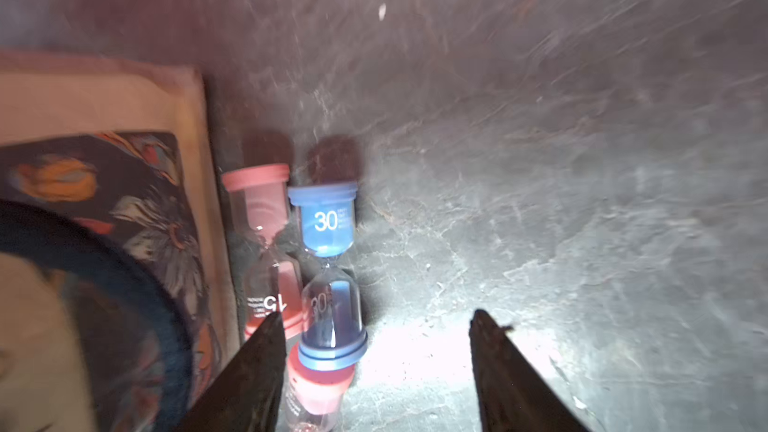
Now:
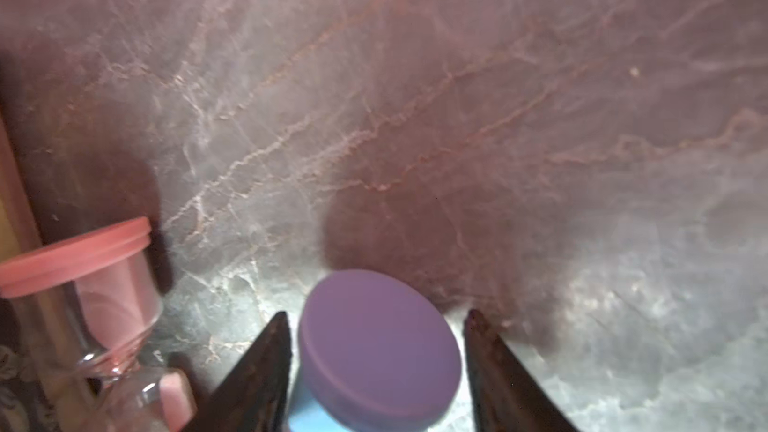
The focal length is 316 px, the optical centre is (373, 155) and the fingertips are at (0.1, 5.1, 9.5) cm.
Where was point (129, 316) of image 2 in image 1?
[278, 212]
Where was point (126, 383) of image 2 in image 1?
[269, 254]
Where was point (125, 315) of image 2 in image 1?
[277, 212]
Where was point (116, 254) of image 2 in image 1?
[273, 178]
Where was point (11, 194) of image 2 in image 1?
[204, 150]
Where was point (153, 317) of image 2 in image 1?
[287, 220]
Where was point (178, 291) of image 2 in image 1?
[294, 213]
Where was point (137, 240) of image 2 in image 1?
[283, 174]
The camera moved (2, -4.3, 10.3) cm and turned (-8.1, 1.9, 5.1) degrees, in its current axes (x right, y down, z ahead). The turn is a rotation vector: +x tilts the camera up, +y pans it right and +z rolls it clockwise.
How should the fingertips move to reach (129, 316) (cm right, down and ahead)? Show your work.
Match in image 1: (278, 212)
Lens distortion: small
Corrected for the turn = (278, 212) rotated by (8.1, -1.9, -5.1) degrees = (272, 176)
Disparity in x = 272 − 129 = 143 px
Pixels from centre = 272 − 373 = -101 px
Depth = (focal length × move right − pixels from centre × move ahead) / disparity = (316 × 2 − (-101) × 10.3) / 143 = (632 − (-1040.3)) / 143 = 1672.3 / 143 = 11.7 cm
Right of the camera ≈ -9.0 cm
Down from the camera ≈ 5.6 cm
From the fingertips = (right, down, depth) − fingertips = (-9.0, 5.6, 11.7) − (0.1, 5.1, 9.5) = (-9.1, 0.5, 2.2) cm
Between the fingers? no
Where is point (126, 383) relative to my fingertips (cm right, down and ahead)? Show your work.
Match in image 1: (269, 254)
Lens distortion: small
Corrected for the turn = (269, 254) rotated by (8.1, -1.9, -5.1) degrees = (268, 217)
Disparity in y = 217 − 383 = -166 px
Pixels from centre = 217 − 155 = 62 px
Depth = (focal length × move down − pixels from centre × move ahead) / disparity = (316 × (-4.3) − 62 × 10.3) / (-166) = (-1358.8 − 638.6) / (-166) = -1997.4 / (-166) = 12.0 cm
Right of the camera ≈ -9.4 cm
Down from the camera ≈ 8.1 cm
From the fingertips = (right, down, depth) − fingertips = (-9.4, 8.1, 12.0) − (0.1, 5.1, 9.5) = (-9.5, 3.0, 2.5) cm
Between the fingers? no
